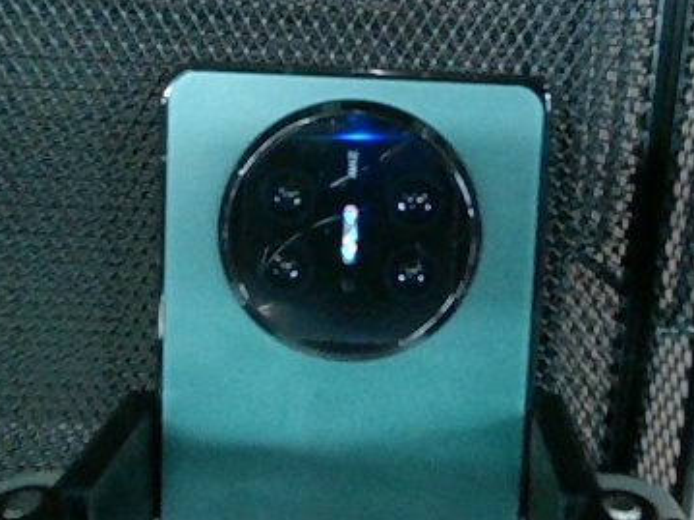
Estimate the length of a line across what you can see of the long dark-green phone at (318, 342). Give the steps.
Physical size ≈ 6.8 cm
Opposite edges: (162, 340), (530, 347)
Size in pixels = sqrt((530 - 162)^2 + (347 - 340)^2) = 368 px
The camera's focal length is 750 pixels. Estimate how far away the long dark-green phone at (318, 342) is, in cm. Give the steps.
Distance = focal length * physical size / size in pixels = 750 * 6.8 / 368 = 13.9 cm
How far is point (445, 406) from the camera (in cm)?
14.0
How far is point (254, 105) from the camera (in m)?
0.14
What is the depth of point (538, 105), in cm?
13.8
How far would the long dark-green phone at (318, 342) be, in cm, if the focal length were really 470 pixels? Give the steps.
Distance = focal length * physical size / size in pixels = 470 * 6.8 / 368 = 8.7 cm
